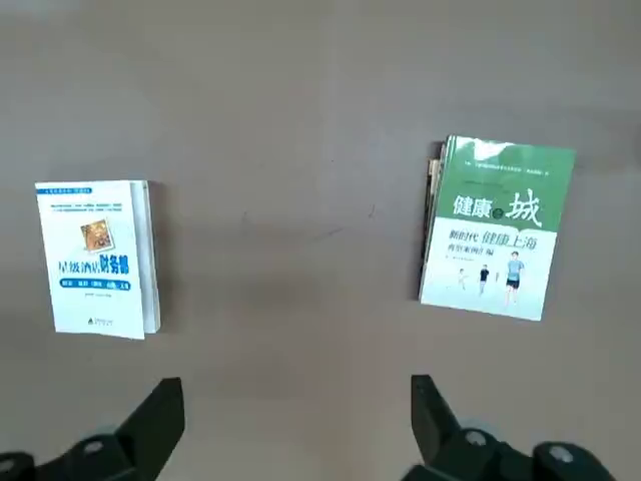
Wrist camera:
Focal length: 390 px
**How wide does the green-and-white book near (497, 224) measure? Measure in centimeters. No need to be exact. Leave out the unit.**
18

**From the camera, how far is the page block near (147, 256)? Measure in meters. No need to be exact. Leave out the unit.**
0.60

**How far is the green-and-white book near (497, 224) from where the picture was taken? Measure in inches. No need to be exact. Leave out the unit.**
21

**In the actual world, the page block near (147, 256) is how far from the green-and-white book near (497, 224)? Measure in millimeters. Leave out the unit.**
521

